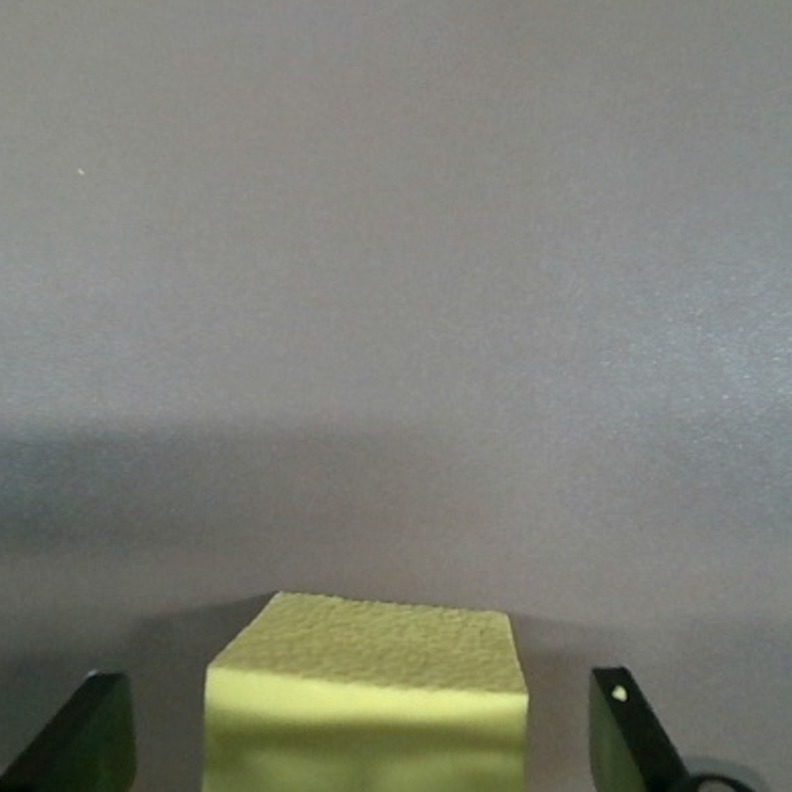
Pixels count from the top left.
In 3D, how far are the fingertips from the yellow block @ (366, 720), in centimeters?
approx 2.1 centimeters
